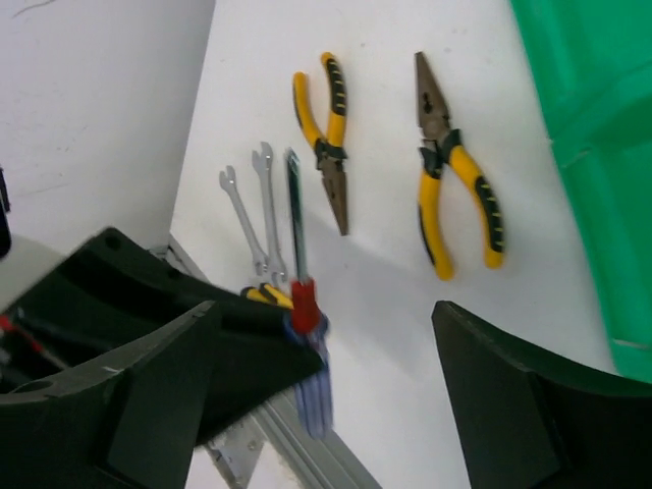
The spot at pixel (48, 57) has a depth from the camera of 20.7 in.
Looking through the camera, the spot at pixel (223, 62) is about 19.5 in away.
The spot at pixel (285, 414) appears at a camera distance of 16.9 in.
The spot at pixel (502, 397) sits 3.6 in from the camera.
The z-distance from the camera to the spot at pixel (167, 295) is 7.4 in.
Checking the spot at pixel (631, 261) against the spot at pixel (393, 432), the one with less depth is the spot at pixel (631, 261).
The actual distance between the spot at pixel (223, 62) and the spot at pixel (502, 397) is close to 20.2 in.
